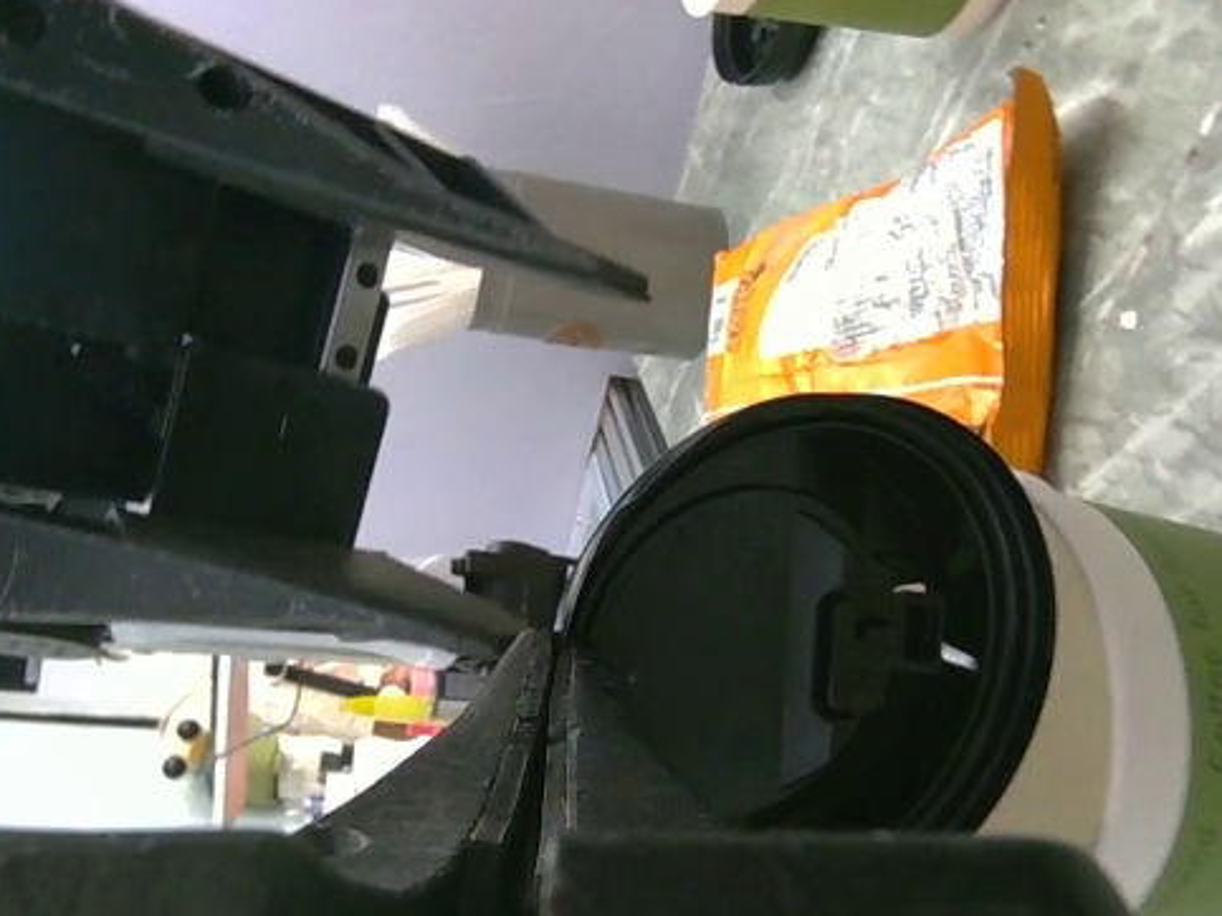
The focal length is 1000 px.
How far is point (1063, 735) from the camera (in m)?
0.134
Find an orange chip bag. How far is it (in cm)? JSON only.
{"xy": [912, 292], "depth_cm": 36.2}
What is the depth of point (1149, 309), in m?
0.287
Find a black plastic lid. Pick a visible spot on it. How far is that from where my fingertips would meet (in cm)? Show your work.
Where the fingertips would meet: pixel (559, 651), depth ≈ 14.9 cm
Black plastic lid: pixel (810, 598), depth ≈ 15.5 cm
Forward = object depth − fingertip depth = 15.5 − 14.9 = 0.6 cm
Right of the fingertips ≈ 3.9 cm
Down from the fingertips ≈ -0.8 cm
Distance = √(forward² + right² + down²) = √(0.6² + 3.9² + (-0.8)²) = 4.0 cm
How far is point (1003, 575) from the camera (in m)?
0.140
